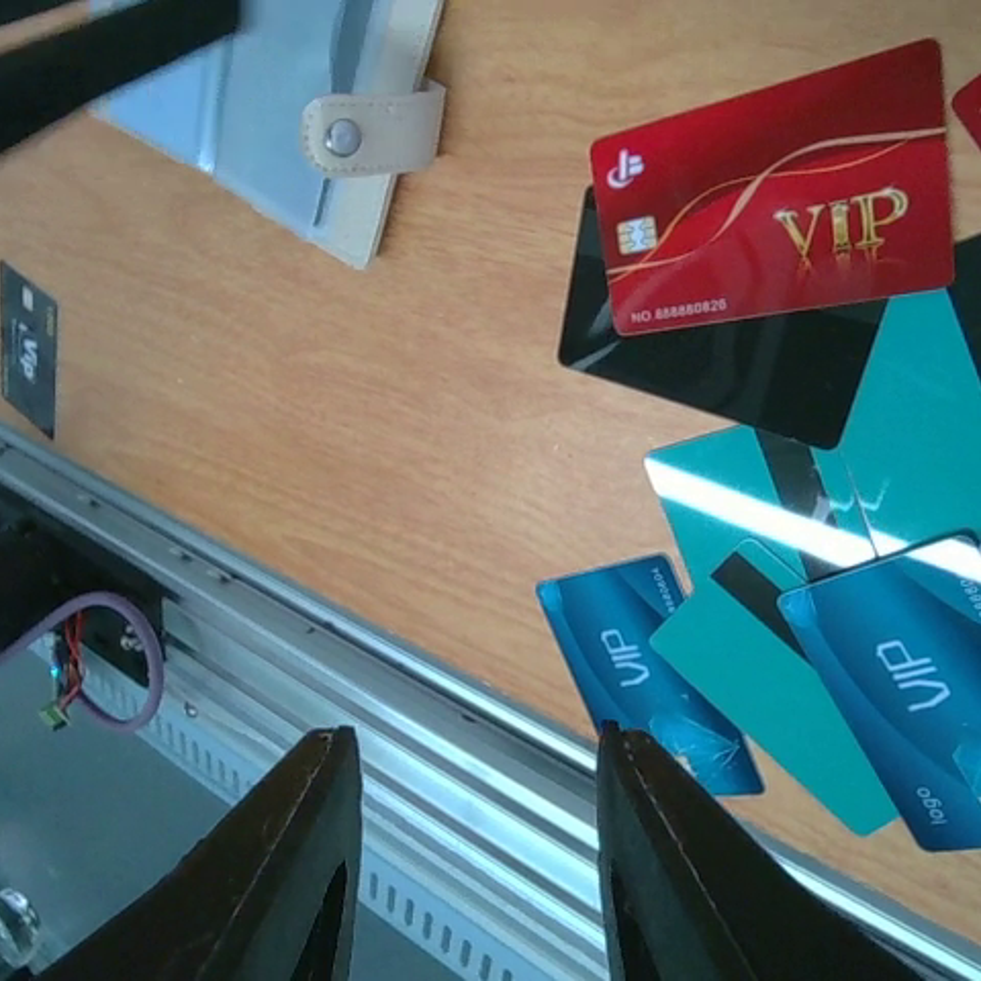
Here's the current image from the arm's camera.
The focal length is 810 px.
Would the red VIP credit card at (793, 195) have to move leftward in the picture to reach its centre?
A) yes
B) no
A) yes
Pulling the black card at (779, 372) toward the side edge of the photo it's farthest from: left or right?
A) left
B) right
A) left
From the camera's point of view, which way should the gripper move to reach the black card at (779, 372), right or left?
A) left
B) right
B) right
